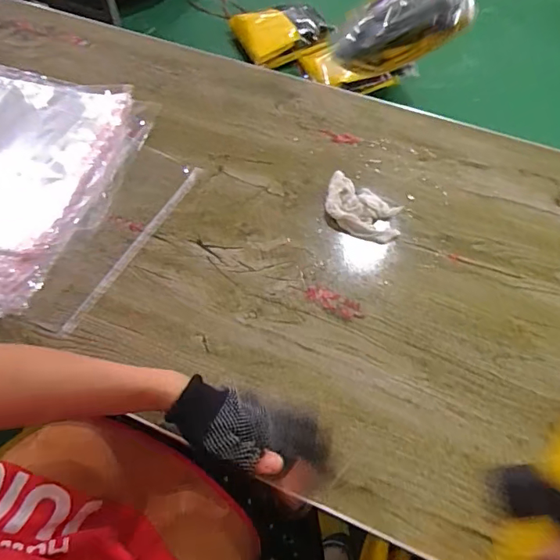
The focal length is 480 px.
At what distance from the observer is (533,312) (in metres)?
0.577

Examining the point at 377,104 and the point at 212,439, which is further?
the point at 377,104

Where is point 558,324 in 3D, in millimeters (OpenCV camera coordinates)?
(328, 52, 569)

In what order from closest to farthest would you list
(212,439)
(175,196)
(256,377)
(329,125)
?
(212,439), (256,377), (175,196), (329,125)

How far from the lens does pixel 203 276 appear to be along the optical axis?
23.96 inches

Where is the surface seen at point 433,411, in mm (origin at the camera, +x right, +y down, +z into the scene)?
(165, 140, 517)

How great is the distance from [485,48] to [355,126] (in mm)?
1178

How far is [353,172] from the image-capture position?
703 millimetres

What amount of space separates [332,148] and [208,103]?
0.730ft

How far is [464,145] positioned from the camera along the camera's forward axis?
0.733m

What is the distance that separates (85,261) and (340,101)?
1.532 ft

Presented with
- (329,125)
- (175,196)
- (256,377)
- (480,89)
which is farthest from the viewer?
(480,89)

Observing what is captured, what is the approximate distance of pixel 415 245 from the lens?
0.631 m

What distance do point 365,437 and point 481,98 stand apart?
1421 mm

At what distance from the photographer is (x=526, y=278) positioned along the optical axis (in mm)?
604

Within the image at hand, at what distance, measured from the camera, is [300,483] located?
47.5 cm

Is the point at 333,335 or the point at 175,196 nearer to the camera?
the point at 333,335

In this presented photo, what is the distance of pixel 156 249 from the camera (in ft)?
2.067

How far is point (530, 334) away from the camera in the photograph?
22.16 inches

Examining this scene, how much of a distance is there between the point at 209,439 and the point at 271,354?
5.79 inches

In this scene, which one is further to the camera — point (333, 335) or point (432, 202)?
point (432, 202)

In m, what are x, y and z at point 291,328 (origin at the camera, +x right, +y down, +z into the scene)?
(0.013, 0.057, 0.569)

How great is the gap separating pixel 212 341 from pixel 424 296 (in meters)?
0.263
